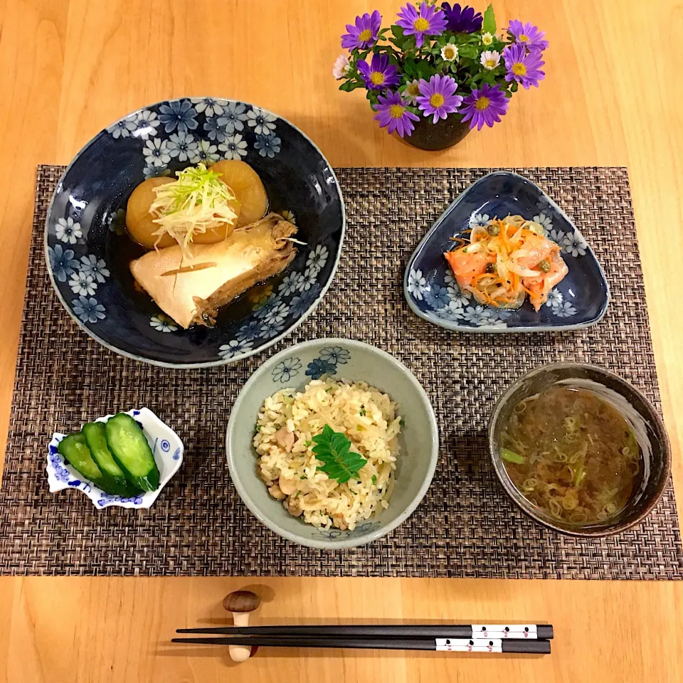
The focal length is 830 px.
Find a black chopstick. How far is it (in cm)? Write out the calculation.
Pixel: (379, 644)
Edge pixels: (171, 641), (547, 647)
Size in the image = √((547 − 171)² + (647 − 641)²) = 376 px
Physical size ≈ 21.6 cm
Distance from the camera = focal length × physical size / size in the image = 830 × 21.6 / 376 = 47.7 cm
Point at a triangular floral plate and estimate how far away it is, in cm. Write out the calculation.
Pixel: (476, 317)
Edge pixels: (413, 253), (604, 276)
Size in the image = √((604 − 413)² + (276 − 253)²) = 192 px
Physical size ≈ 12.3 cm
Distance from the camera = focal length × physical size / size in the image = 830 × 12.3 / 192 = 53.2 cm
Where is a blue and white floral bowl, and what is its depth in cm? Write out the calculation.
Pixel: (166, 153)
Edge pixels: (49, 270), (337, 185)
Size in the image = √((337 − 49)² + (270 − 185)²) = 300 px
Physical size ≈ 18.3 cm
Distance from the camera = focal length × physical size / size in the image = 830 × 18.3 / 300 = 50.6 cm
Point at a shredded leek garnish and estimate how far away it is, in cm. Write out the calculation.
Pixel: (192, 205)
Edge pixels: (154, 232), (225, 184)
Size in the image = √((225 − 154)² + (232 − 184)²) = 86 px
Physical size ≈ 5.1 cm
Distance from the camera = focal length × physical size / size in the image = 830 × 5.1 / 86 = 49.2 cm
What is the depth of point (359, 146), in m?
0.565
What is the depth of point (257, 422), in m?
0.480
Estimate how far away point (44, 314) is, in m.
0.526
